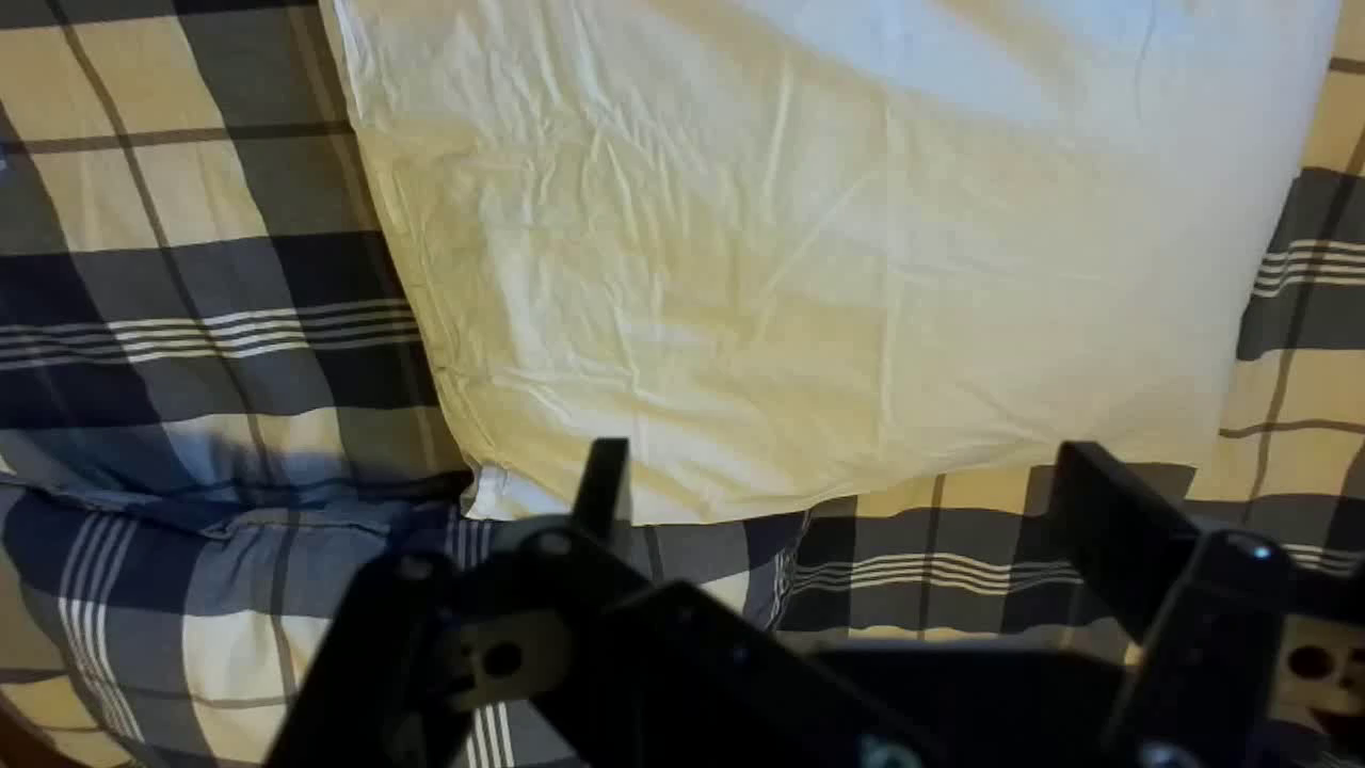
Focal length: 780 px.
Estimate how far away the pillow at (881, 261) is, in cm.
55.6
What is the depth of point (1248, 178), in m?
0.488
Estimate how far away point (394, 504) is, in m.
0.717
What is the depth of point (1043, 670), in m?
0.092
